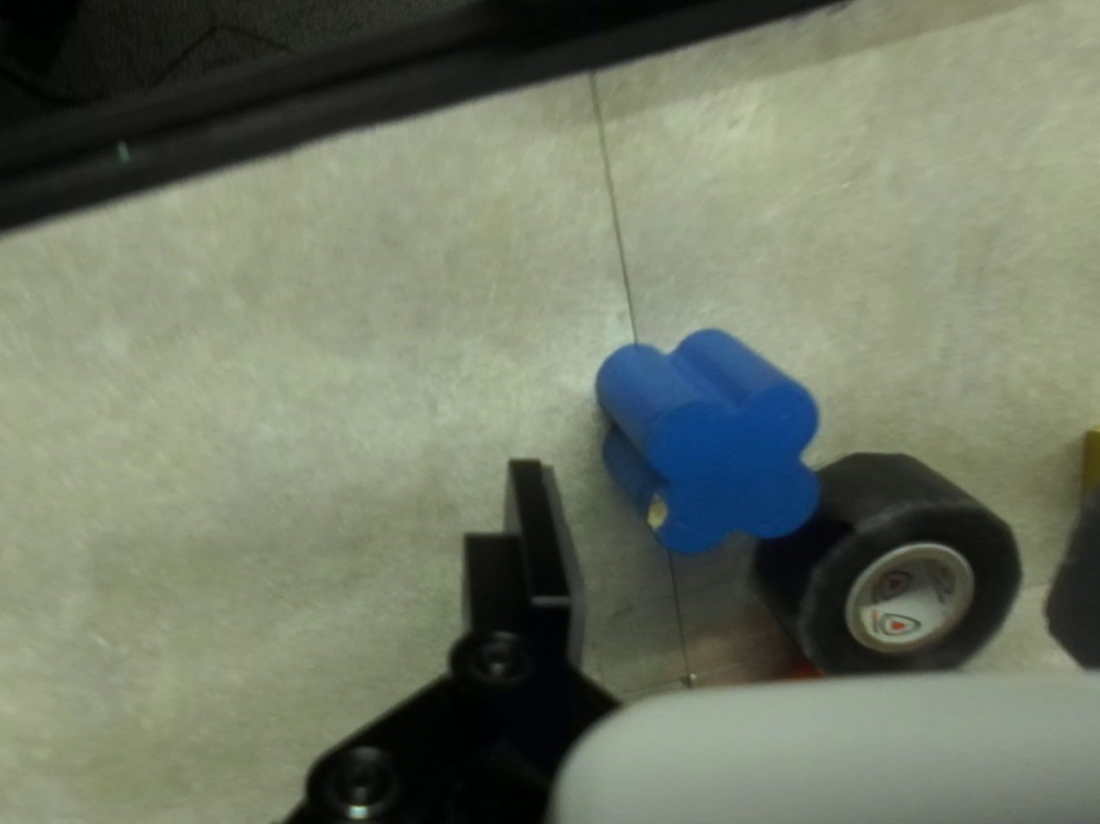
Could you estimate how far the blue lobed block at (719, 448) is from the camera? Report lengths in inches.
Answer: 7.6 inches
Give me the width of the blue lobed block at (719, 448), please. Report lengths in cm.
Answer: 5.2 centimetres
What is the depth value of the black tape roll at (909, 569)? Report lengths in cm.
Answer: 22.7 centimetres
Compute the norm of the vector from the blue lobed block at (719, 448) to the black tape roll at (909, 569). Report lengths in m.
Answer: 0.073 metres
